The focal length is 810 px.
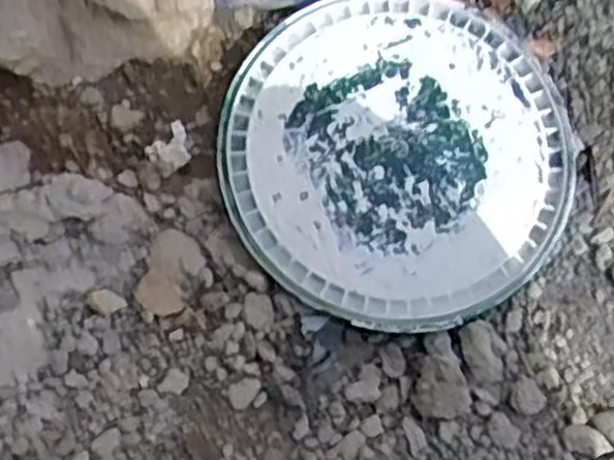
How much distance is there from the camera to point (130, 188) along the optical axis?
703 millimetres

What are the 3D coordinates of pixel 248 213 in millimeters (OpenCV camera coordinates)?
(-48, -14, 677)

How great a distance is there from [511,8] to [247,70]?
256 mm

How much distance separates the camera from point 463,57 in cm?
71.8

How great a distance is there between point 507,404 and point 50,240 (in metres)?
0.402

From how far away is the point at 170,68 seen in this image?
74.4 centimetres

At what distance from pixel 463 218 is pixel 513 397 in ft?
0.505

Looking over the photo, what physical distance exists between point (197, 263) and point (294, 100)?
0.529ft

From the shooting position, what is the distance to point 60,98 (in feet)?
2.330

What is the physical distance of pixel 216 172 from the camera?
2.302 ft

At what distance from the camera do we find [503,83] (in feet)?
2.350

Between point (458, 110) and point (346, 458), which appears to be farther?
point (458, 110)

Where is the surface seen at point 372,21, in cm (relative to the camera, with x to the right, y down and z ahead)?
(5.9, -18.6, 72.5)

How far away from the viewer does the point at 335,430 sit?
64.1cm

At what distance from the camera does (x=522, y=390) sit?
0.666 metres

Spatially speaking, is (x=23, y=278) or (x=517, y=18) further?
(x=517, y=18)

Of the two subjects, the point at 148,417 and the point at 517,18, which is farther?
the point at 517,18

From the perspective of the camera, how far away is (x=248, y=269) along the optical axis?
0.673 m

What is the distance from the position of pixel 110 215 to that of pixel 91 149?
0.059m

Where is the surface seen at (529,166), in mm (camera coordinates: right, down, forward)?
(192, -54, 696)

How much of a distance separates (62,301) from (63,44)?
0.216m
